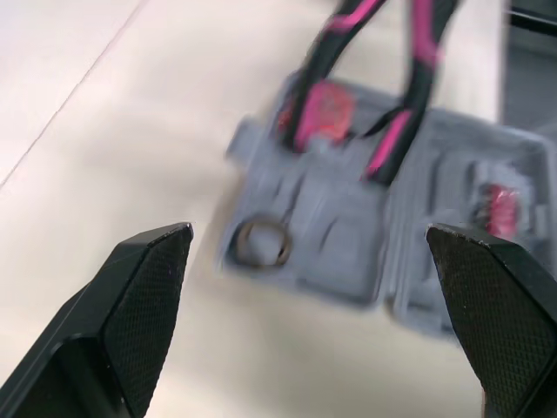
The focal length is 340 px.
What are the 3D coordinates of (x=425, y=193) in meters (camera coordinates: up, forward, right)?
(0.011, 0.271, 0.116)

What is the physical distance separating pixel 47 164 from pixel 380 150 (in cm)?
28.1

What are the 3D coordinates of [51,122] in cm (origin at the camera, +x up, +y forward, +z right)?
(7.7, 30.6, -20.5)

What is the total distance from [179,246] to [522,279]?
78 millimetres

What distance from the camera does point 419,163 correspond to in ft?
0.909

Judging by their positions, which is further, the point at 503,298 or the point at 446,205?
the point at 446,205

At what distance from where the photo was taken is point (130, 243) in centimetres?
7.5

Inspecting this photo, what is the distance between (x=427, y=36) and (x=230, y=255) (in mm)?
177

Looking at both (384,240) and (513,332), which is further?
(384,240)

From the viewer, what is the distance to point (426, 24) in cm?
13.7

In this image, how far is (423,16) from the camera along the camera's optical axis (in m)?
0.137

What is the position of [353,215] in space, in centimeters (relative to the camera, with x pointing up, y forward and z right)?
(-0.6, 26.7, 5.9)

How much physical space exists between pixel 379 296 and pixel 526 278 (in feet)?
0.574

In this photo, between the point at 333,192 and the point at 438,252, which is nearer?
the point at 438,252

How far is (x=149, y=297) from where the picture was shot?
70mm

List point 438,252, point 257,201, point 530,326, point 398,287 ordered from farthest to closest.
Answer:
point 257,201, point 398,287, point 438,252, point 530,326

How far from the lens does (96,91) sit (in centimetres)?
32.4

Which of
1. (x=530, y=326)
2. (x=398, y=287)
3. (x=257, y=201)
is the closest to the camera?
(x=530, y=326)

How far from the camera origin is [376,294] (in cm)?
23.5

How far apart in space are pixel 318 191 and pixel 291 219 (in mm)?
34

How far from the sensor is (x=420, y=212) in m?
0.266

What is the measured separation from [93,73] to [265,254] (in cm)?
25.5

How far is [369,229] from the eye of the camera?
26.2 centimetres
